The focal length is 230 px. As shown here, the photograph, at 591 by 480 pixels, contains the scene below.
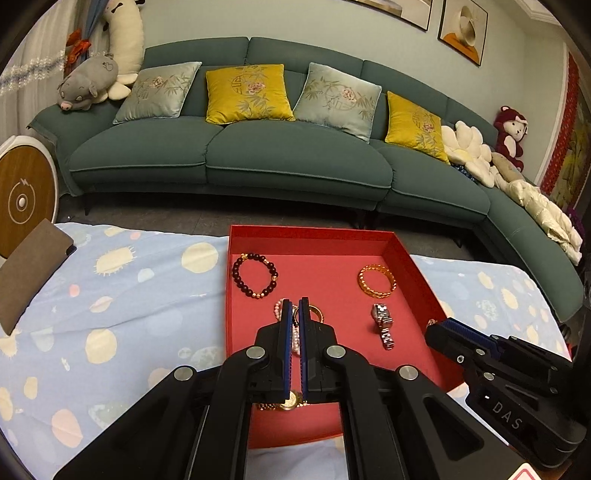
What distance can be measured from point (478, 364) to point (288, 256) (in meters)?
0.263

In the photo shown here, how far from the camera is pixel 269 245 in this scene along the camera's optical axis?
30.5 cm

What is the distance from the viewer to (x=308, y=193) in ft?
2.817

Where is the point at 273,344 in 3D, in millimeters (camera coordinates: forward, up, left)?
(87, -42, 9)

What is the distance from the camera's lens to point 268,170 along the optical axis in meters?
0.762

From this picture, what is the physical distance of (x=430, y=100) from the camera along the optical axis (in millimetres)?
1189

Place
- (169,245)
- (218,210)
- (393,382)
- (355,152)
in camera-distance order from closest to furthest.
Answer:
(393,382), (169,245), (355,152), (218,210)

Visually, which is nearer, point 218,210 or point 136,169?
point 136,169

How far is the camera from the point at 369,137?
107.6 cm

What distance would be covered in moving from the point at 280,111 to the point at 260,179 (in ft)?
1.494

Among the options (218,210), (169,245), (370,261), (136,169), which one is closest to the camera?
(169,245)

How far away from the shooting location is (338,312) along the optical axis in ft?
0.863

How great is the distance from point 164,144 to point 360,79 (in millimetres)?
1033

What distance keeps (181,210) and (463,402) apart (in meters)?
1.164

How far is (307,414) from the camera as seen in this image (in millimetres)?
166

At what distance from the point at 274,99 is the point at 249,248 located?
0.955 metres

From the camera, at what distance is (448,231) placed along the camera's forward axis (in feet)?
4.299

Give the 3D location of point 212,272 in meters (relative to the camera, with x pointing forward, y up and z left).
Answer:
(0.277, -0.040, 0.104)

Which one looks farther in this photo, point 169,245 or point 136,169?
point 136,169

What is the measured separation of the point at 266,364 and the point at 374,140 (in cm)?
127.8

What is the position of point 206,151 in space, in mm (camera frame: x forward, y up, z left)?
(727, 310, 307)

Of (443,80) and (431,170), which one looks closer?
(431,170)

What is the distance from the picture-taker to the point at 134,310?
20.7 cm
